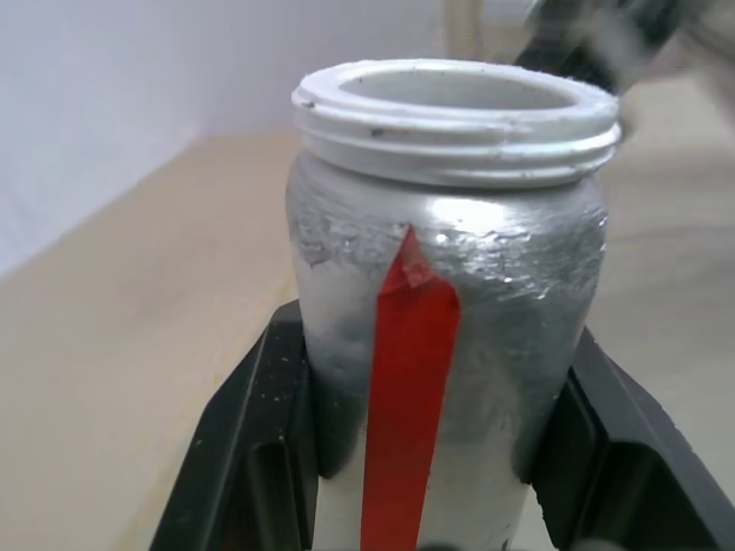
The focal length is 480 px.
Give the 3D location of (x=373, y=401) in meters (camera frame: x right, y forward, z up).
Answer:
(0.001, 0.059, -0.016)

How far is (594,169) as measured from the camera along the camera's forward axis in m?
0.06

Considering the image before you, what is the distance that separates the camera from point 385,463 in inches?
2.52

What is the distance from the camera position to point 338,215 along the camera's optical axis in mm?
58

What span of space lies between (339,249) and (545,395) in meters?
0.03

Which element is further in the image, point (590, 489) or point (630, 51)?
point (630, 51)

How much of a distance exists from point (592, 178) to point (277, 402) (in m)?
0.05

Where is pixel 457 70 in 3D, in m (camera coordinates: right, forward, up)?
(0.014, 0.074, 0.032)

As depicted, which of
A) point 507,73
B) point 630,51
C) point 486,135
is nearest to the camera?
point 486,135

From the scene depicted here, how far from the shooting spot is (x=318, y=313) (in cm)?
6.3

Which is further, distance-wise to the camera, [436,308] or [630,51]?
[630,51]

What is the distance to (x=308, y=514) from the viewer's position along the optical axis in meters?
0.07

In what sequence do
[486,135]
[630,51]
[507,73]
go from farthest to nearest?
[630,51] → [507,73] → [486,135]

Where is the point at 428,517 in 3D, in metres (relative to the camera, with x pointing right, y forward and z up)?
(0.009, 0.070, -0.037)

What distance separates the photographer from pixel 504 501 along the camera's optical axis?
2.89 inches

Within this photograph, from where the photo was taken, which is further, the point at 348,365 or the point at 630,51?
the point at 630,51

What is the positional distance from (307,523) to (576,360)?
0.150 feet

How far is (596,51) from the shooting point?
0.843ft

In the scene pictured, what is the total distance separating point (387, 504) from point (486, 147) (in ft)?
0.17

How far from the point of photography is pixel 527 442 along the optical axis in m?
0.07

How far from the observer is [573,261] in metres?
0.06

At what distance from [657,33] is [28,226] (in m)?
0.67
